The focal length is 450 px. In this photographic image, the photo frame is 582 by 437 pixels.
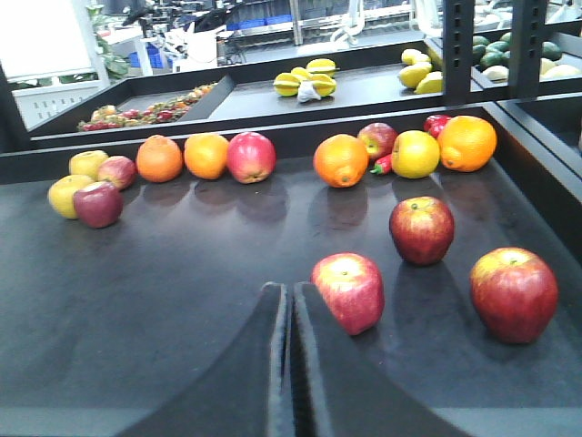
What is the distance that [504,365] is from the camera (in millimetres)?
410

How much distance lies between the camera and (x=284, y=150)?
0.98 meters

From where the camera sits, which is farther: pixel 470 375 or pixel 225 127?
pixel 225 127

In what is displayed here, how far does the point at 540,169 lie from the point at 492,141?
138 millimetres

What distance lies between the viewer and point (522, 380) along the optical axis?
39.4cm

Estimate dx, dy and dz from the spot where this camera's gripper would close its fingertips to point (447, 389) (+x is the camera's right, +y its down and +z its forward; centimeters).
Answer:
(14.0, 13.1, 27.6)

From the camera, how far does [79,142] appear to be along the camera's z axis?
1141 millimetres

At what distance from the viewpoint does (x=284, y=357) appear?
0.290ft

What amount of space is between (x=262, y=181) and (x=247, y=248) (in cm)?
27.3

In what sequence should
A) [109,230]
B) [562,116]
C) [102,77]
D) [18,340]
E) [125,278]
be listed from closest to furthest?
[18,340] < [125,278] < [109,230] < [562,116] < [102,77]

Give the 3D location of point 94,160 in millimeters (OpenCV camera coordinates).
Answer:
(-407, -94, 955)

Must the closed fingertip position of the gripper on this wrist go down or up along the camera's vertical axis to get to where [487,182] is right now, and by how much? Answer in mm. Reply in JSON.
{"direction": "up", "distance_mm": 67}

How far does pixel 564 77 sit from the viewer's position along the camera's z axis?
94.0 cm

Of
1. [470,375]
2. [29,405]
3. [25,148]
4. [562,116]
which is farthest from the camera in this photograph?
[25,148]

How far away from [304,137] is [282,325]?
34.45 inches

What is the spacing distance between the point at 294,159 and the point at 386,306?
20.66 inches

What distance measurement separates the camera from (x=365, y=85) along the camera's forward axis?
57.58 inches

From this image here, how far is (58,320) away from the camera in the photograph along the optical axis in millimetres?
557

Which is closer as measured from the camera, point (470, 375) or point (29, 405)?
point (470, 375)

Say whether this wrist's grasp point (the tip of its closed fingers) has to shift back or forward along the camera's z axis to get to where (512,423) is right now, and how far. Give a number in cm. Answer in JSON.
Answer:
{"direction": "forward", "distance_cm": 22.9}

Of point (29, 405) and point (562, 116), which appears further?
point (562, 116)

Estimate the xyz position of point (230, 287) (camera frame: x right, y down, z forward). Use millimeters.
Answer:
(-72, 103, 564)

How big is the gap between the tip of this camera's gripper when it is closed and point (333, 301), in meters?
0.33

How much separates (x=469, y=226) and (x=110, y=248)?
53.0 centimetres

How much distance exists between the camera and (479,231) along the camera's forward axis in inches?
24.19

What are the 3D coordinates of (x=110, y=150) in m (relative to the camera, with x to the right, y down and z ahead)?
(-0.399, -0.123, 1.021)

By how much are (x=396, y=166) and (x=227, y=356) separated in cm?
73.1
